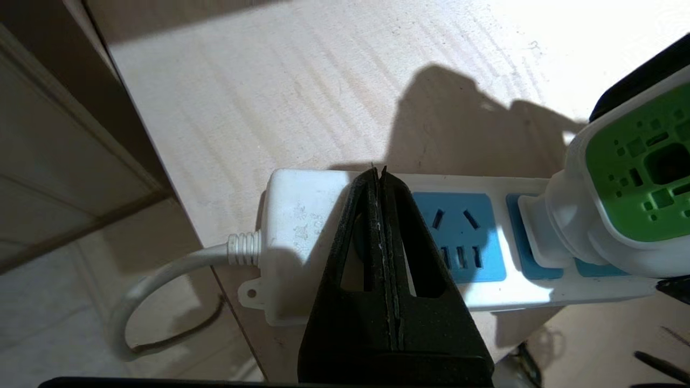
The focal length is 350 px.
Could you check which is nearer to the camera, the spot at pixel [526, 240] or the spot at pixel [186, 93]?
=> the spot at pixel [526, 240]
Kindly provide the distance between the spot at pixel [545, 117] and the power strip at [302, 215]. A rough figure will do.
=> 0.17 m
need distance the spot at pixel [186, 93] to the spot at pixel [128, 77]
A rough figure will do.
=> 0.03 m
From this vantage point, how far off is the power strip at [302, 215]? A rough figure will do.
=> 0.13 m
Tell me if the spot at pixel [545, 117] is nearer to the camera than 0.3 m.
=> yes
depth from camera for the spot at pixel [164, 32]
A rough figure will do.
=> 0.18 m
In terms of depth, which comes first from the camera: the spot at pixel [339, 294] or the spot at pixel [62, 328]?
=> the spot at pixel [339, 294]
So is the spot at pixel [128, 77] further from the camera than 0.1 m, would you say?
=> yes
